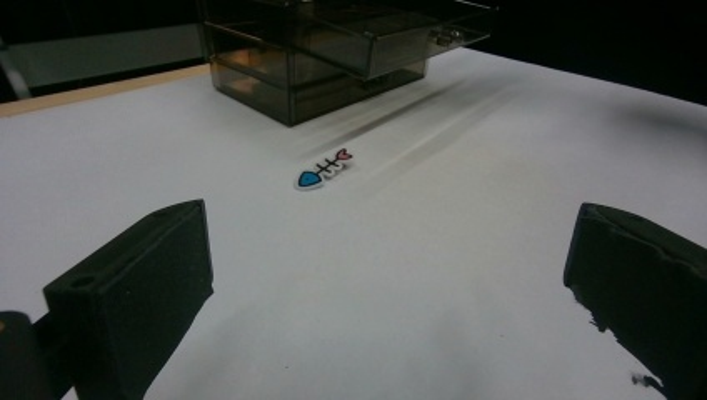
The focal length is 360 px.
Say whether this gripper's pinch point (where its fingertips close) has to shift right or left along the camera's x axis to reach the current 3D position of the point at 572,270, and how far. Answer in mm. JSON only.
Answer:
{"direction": "right", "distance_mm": 43}

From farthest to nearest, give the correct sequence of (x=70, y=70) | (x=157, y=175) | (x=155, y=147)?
(x=70, y=70)
(x=155, y=147)
(x=157, y=175)

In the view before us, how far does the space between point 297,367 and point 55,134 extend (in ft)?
0.993

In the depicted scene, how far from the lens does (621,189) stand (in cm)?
28.9

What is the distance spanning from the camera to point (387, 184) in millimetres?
275

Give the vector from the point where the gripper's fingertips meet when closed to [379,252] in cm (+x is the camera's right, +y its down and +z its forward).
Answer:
(0.6, 2.4, 10.4)

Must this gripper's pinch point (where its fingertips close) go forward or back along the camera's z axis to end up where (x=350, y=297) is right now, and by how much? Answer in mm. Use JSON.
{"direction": "forward", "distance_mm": 76}

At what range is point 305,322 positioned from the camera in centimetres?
17.5

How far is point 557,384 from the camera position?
0.518ft

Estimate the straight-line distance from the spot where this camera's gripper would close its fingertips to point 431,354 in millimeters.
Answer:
86

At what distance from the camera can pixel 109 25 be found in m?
1.467

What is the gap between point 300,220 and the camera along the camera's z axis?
9.26 inches

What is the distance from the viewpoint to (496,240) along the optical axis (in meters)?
0.231

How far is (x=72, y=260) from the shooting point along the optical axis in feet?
0.642

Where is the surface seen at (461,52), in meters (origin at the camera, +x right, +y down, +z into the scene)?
(0.178, -0.245, 0.596)

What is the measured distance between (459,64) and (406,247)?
0.413 meters

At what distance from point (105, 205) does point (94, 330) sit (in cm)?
21.8

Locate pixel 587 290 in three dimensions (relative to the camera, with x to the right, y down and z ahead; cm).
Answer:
(5.4, 2.1, 8.2)

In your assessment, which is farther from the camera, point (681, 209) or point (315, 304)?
point (681, 209)

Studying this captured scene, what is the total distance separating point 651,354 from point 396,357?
4.34 inches

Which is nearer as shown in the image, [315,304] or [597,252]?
[597,252]

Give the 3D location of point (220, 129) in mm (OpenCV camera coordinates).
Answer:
(-122, -65, 332)

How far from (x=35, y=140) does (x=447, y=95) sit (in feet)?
1.331

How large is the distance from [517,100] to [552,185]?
0.605 ft

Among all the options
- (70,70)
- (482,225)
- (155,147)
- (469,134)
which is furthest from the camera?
(70,70)

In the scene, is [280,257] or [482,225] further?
[482,225]

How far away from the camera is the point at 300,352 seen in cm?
16.3
